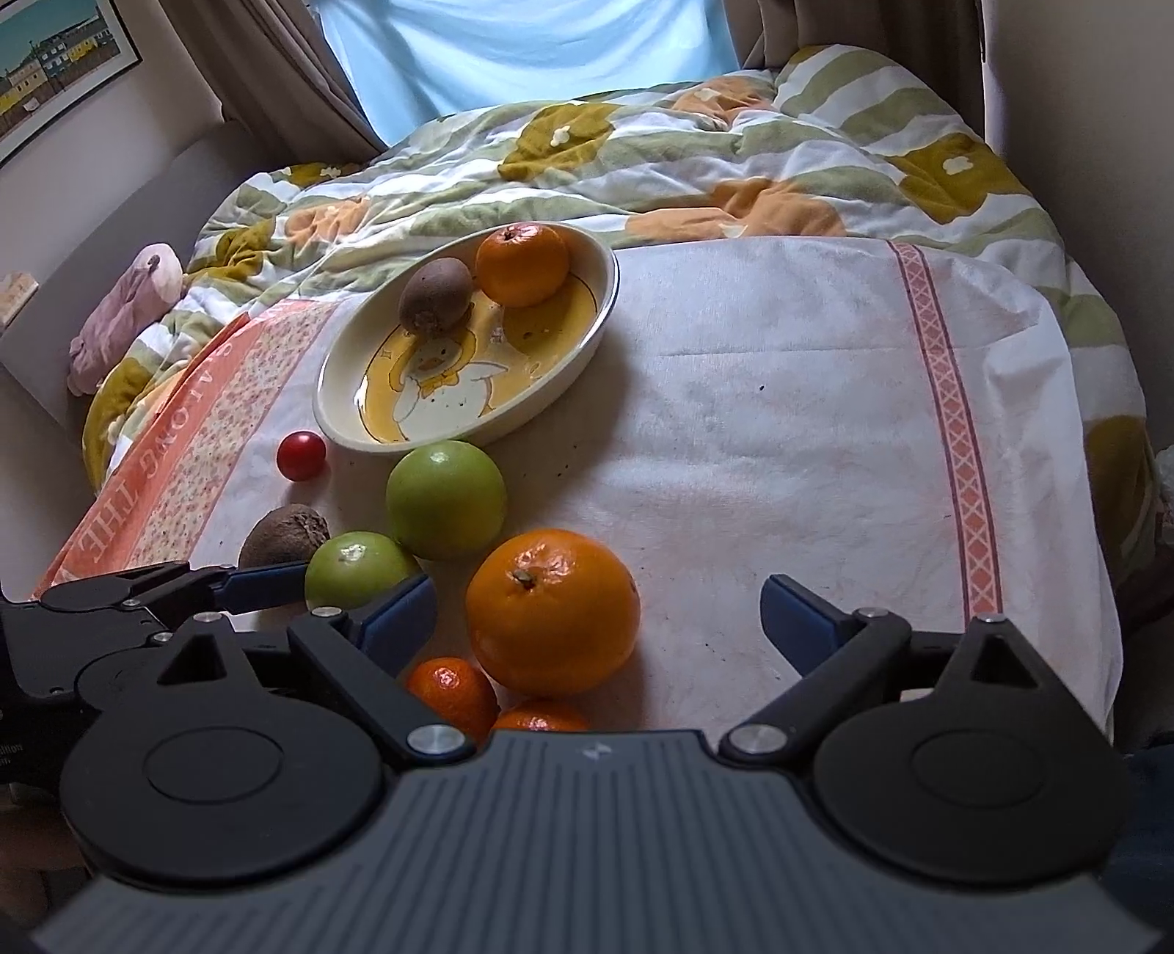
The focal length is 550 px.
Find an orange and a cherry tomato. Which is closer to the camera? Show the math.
Orange: at (552, 604), depth ≈ 16.8 cm
Cherry tomato: at (299, 452), depth ≈ 30.2 cm
Comparison: 16.8 < 30.2
Closer to the camera: orange
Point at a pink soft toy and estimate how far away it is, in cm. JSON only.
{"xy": [148, 289], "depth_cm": 90.1}
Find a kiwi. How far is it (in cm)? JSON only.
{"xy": [291, 531], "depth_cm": 23.8}
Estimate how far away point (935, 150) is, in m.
0.627
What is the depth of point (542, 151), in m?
0.922
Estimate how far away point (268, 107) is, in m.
1.254
